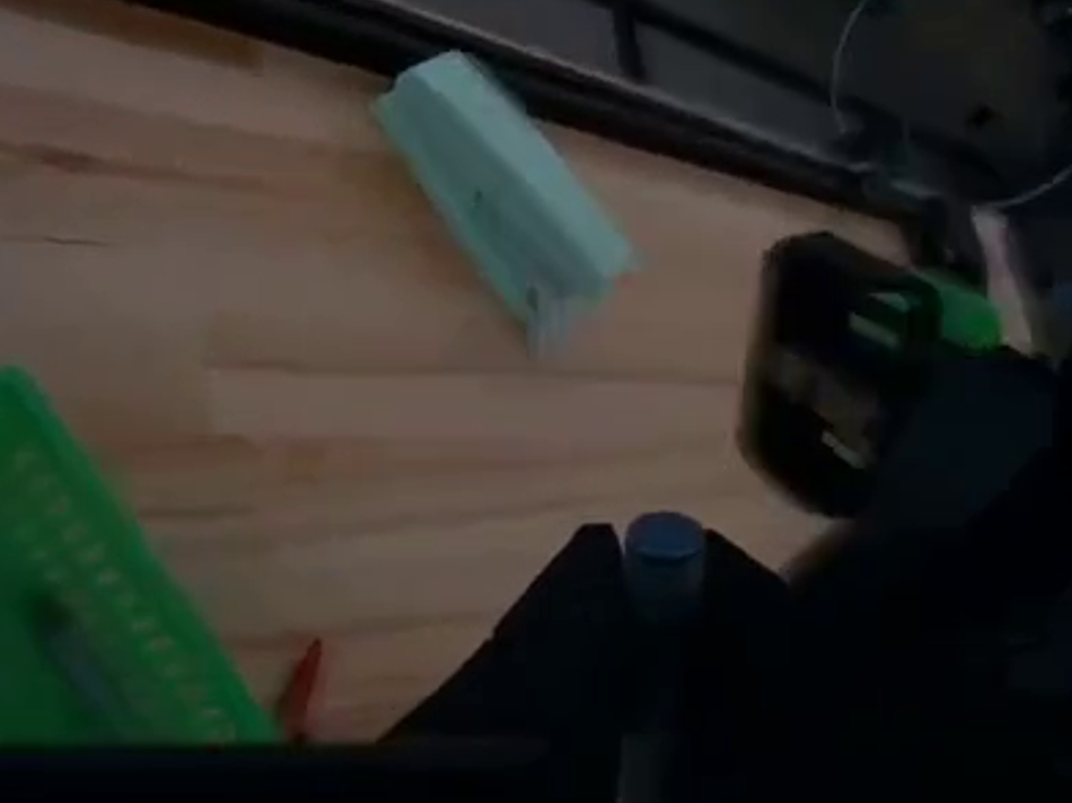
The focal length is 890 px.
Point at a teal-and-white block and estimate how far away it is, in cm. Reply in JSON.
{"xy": [503, 190], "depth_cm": 34.9}
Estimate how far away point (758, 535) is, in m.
0.451
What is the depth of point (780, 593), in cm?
8.5
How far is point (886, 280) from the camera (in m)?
0.170
